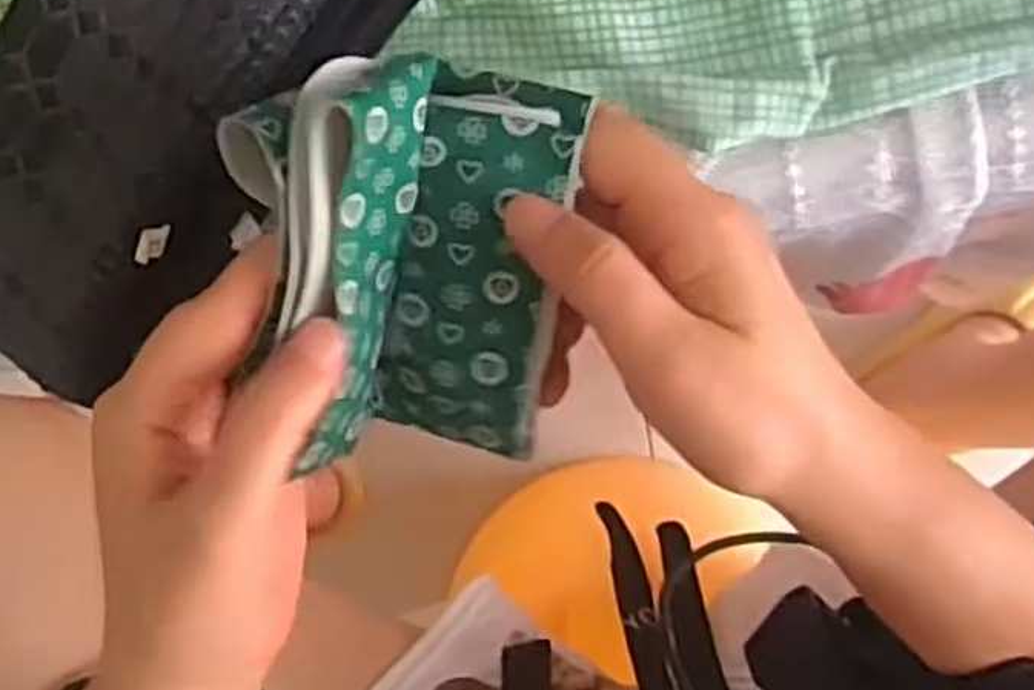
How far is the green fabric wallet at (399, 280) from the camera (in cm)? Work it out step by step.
Edge pixels: (335, 58), (335, 462)
Real size ≈ 10.6 cm
Size in pixels = 462 - 58 = 404 px
Focal length ≈ 1070 px
Depth = focal length * real size / size in pixels = 1070 * 10.6 / 404 = 28.1 cm
